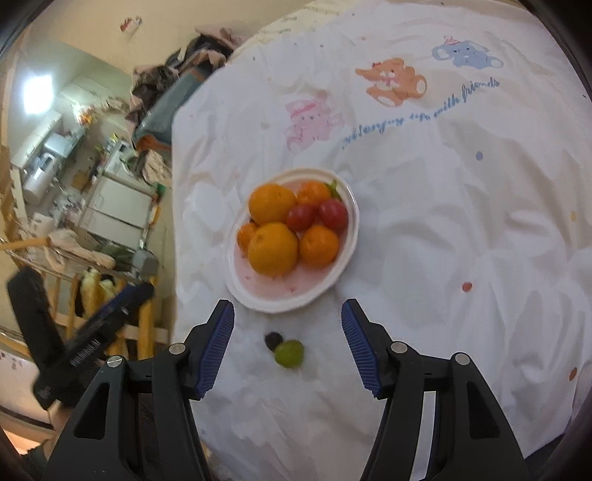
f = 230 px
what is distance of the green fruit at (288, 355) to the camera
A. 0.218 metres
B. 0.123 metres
A
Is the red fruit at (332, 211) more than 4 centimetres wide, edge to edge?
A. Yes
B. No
B
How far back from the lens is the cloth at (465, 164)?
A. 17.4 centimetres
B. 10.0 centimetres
A
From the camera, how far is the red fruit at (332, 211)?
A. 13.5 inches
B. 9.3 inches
B
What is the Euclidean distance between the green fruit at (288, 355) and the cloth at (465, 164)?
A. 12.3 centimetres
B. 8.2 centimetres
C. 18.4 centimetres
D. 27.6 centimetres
D
